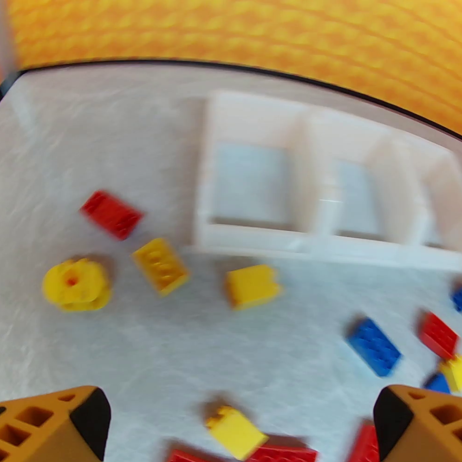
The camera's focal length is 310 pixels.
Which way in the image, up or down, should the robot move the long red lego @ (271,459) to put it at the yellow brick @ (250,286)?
Up

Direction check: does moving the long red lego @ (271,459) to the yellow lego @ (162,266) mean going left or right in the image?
Left

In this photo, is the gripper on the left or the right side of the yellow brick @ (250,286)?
Left

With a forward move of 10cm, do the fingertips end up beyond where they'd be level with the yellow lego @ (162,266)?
Nope

